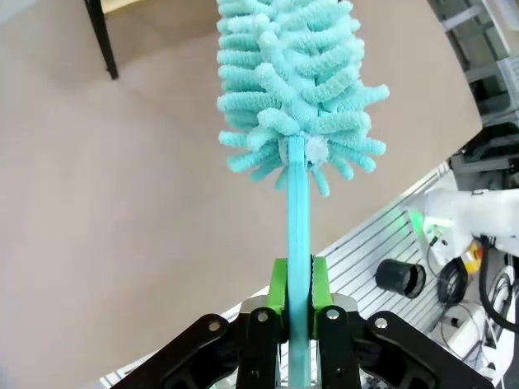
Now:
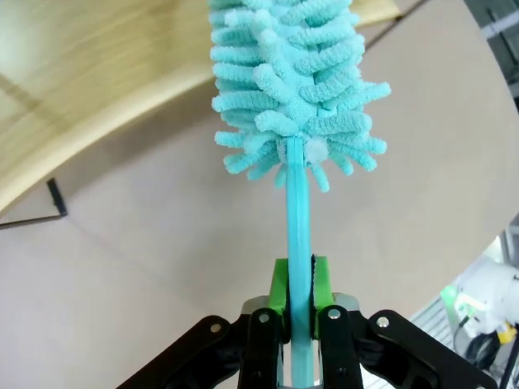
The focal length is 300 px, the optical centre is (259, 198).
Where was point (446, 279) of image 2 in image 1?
[416, 176]
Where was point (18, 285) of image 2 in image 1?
[49, 146]
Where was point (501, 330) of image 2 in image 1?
[467, 260]
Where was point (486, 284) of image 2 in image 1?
[448, 205]
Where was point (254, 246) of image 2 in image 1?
hidden
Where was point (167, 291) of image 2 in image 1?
[202, 145]
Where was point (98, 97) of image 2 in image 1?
out of view
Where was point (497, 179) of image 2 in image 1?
[448, 110]
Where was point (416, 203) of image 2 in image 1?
[387, 109]
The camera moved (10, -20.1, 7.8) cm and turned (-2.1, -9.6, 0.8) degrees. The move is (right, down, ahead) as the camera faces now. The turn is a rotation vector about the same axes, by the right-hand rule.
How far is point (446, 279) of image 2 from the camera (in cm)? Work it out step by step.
Match in image 1: (416, 176)
Lens distortion: too large to triangulate
Depth by eye ≈ 40.9 cm
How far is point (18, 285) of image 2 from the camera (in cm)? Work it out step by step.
Match in image 1: (49, 146)
Lens distortion: too large to triangulate
Depth by eye ≈ 30.4 cm
